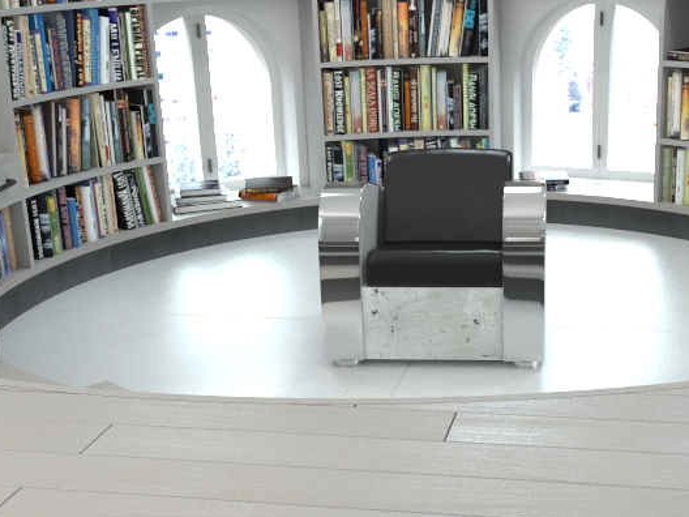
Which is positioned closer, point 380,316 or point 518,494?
point 518,494

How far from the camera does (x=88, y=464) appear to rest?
1.98 meters

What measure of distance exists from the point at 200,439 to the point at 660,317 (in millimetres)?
3083

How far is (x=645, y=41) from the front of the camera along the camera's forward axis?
93.9 feet

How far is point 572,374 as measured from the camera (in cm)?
414

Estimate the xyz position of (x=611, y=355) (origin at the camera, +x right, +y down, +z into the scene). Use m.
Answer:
(1.01, 0.37, 4.31)

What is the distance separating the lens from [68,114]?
18.1 ft

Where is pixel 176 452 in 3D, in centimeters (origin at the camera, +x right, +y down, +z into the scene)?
(-29, 33, 200)

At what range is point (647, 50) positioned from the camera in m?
28.7

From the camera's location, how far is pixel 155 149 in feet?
19.5

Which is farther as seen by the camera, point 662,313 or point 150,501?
point 662,313

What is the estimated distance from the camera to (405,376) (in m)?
4.21

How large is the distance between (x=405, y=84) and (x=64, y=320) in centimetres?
236

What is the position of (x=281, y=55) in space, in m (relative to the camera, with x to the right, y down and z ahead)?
(-0.35, -1.13, 6.60)

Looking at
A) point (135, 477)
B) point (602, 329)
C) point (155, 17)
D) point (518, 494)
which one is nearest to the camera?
point (518, 494)

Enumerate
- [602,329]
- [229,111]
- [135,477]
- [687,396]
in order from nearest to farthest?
[135,477] < [687,396] < [602,329] < [229,111]

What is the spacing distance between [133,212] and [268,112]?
399 inches

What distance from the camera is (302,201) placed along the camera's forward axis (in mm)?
6410

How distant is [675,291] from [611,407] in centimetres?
312

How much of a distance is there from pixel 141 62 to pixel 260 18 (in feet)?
3.04

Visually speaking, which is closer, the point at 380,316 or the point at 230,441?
the point at 230,441

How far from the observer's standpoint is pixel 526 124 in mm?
6770

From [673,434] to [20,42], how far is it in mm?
3950
